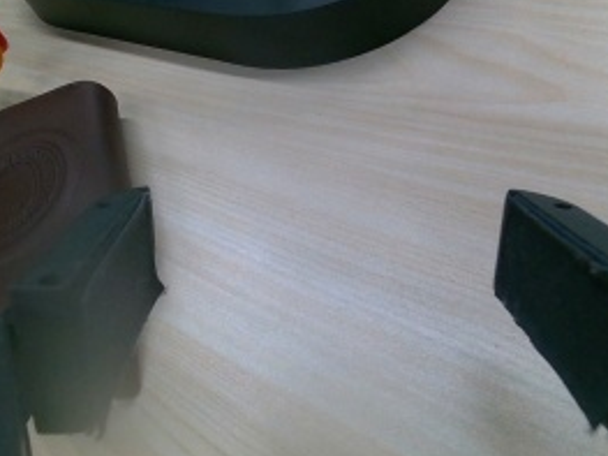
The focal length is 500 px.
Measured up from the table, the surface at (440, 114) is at 0.0 centimetres.
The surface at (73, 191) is 2.7 centimetres above the table.
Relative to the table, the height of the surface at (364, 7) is 2.3 centimetres.
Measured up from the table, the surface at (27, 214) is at 2.8 centimetres.
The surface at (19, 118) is 2.7 centimetres above the table.
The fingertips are 5.2 centimetres off the table.
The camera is 14.5 centimetres above the table.
